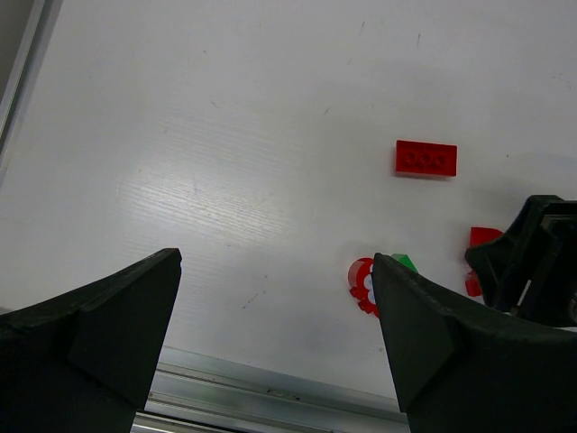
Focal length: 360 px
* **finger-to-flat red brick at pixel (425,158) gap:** 26.8 cm
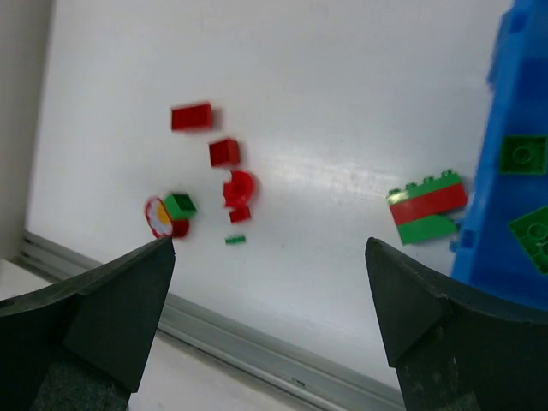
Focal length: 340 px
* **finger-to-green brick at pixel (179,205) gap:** 31.0 cm
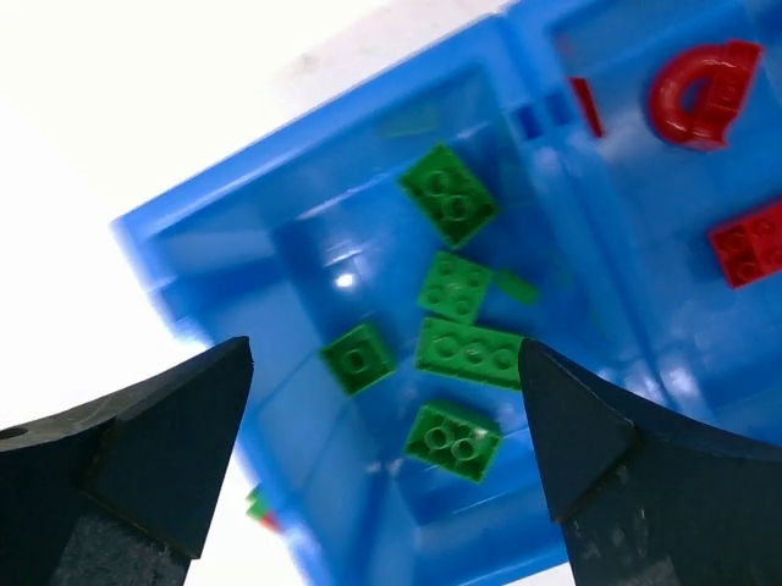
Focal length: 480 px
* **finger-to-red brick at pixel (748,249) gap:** 20.7 cm
